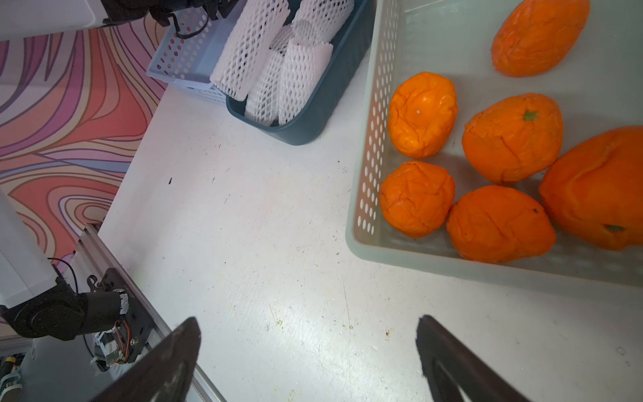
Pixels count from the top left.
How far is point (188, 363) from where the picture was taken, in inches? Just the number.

3.4

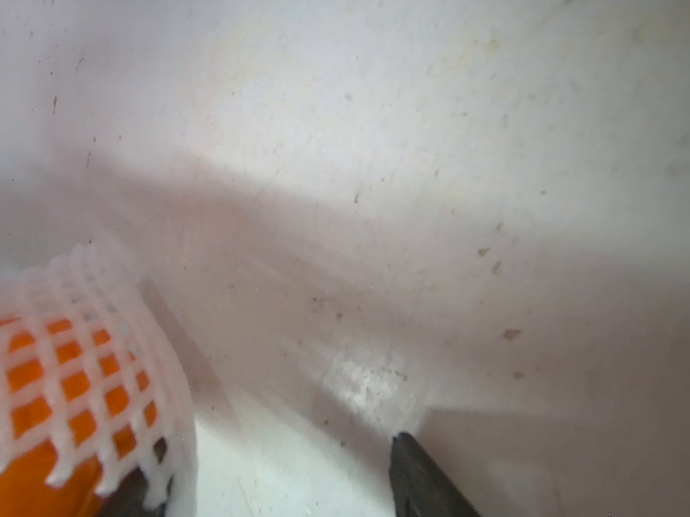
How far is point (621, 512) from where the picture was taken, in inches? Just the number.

3.5

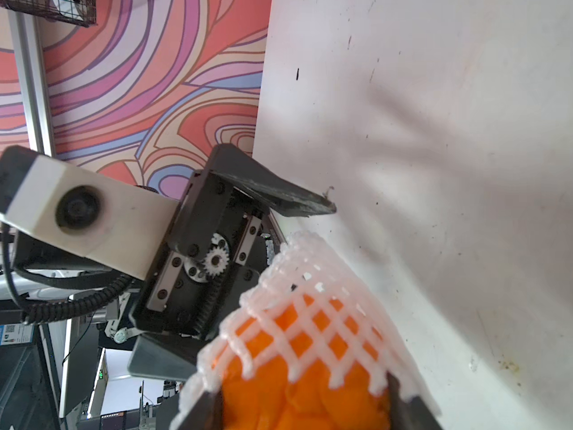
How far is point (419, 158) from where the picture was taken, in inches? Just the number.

7.3

